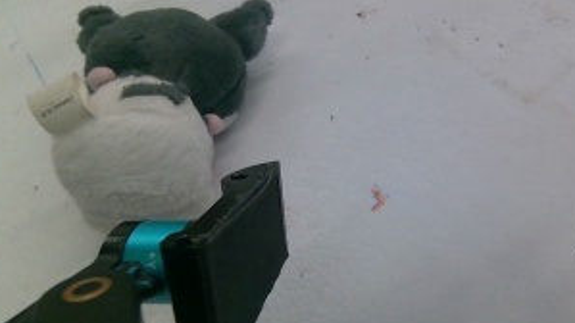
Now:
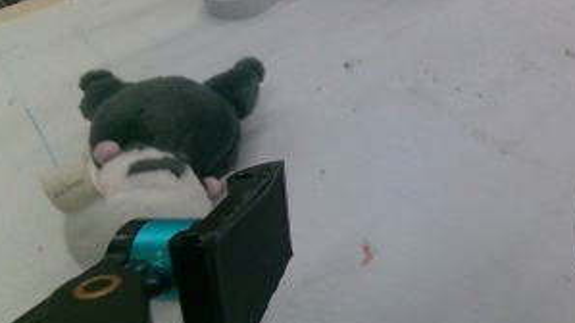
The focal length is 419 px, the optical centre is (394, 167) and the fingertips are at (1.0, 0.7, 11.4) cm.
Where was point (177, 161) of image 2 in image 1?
[175, 89]
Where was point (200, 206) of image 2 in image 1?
[200, 138]
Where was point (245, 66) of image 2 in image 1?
[252, 5]
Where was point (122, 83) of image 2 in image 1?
[121, 17]
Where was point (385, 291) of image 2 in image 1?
[396, 237]
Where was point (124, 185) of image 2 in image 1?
[116, 108]
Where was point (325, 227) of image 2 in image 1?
[334, 172]
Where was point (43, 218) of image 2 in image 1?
[40, 157]
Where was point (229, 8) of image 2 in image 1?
out of view
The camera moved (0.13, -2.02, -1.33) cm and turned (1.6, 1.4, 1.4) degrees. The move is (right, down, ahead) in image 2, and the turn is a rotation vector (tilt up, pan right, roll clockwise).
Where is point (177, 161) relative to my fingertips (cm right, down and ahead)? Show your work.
Match in image 1: (175, 89)
Lens distortion: small
With the camera's turn undone = (175, 89) rotated by (-1.6, -1.4, -1.4) degrees = (161, 106)
Disparity in y = 106 - 161 = -55 px
Pixels from centre = 106 - 167 = -61 px
Depth = (focal length * move down - pixels from centre * move ahead) / disparity = (419 * (-2.02) - (-61) * (-1.33)) / (-55) = (-846.38 - 81.13) / (-55) = -927.51 / (-55) = 16.9 cm
Right of the camera = (x - centre x) * depth / focal length = (177 - 394) * 16.9 / 419 = -8.8 cm
Down from the camera = (y - centre y) * depth / focal length = (161 - 167) * 16.9 / 419 = -0.2 cm
Offset = (right, down, depth) - fingertips = (-8.8, -0.2, 16.9) - (1.0, 0.7, 11.4) = (-9.8, -0.9, 5.5) cm
Between the fingers? no
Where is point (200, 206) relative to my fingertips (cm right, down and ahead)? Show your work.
Match in image 1: (200, 138)
Lens distortion: small
With the camera's turn undone = (200, 138) rotated by (-1.6, -1.4, -1.4) degrees = (187, 154)
Disparity in y = 154 - 206 = -52 px
Pixels from centre = 154 - 167 = -13 px
Depth = (focal length * move down - pixels from centre * move ahead) / disparity = (419 * (-2.02) - (-13) * (-1.33)) / (-52) = (-846.38 - 17.29) / (-52) = -863.67 / (-52) = 16.6 cm
Right of the camera = (x - centre x) * depth / focal length = (200 - 394) * 16.6 / 419 = -7.7 cm
Down from the camera = (y - centre y) * depth / focal length = (206 - 167) * 16.6 / 419 = 1.5 cm
Offset = (right, down, depth) - fingertips = (-7.7, 1.5, 16.6) - (1.0, 0.7, 11.4) = (-8.7, 0.8, 5.2) cm
Between the fingers? no
